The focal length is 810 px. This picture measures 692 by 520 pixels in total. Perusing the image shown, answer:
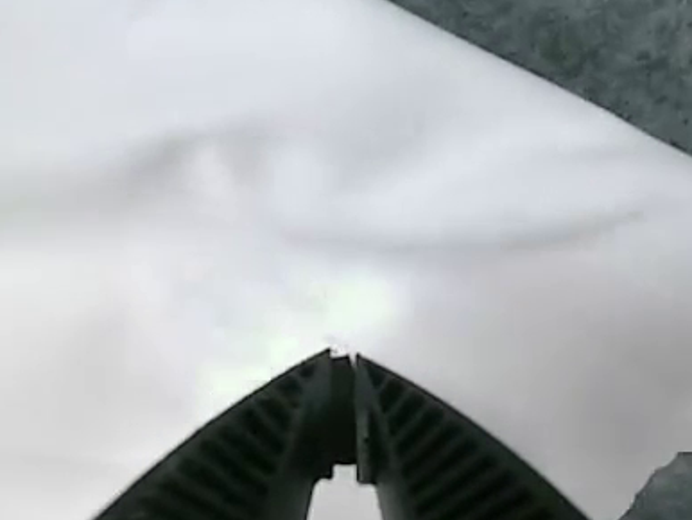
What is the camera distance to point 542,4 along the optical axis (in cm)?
13.9

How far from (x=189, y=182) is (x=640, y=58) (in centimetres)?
8.4

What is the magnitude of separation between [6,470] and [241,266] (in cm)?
6.5

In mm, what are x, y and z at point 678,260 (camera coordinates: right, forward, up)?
(63, 150, 0)

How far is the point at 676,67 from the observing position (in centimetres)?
14.2

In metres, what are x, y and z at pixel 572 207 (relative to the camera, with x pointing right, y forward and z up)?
(0.042, 0.150, 0.010)

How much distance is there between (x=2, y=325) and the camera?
0.16 meters

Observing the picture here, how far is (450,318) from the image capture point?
157mm

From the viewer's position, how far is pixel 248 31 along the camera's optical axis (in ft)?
0.47

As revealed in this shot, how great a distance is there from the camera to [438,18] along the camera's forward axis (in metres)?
0.14

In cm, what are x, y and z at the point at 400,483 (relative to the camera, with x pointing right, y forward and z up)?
(0.7, 10.1, -2.8)

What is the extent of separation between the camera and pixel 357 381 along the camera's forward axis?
127 mm

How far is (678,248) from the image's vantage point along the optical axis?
0.15 metres

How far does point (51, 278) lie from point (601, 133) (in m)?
0.11

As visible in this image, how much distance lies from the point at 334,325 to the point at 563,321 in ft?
0.15

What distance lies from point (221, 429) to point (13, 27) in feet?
0.26

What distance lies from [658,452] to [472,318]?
0.05 meters

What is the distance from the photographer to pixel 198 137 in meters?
0.15
